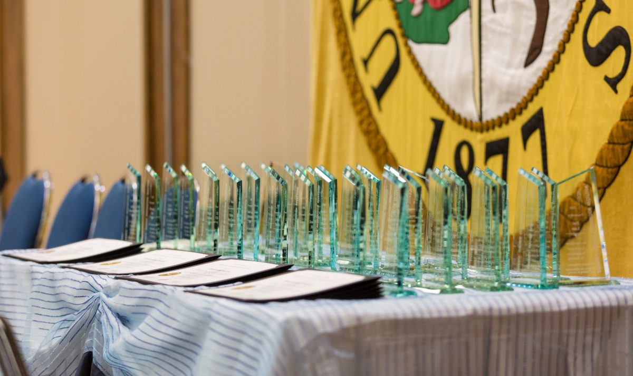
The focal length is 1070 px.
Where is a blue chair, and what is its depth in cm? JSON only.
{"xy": [76, 213], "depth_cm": 366.7}
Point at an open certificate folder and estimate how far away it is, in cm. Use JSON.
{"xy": [301, 288], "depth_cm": 173.7}
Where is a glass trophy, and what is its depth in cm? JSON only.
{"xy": [394, 232], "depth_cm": 183.9}
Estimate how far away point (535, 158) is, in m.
2.874
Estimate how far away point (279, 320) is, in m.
1.573
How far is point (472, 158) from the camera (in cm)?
312.4
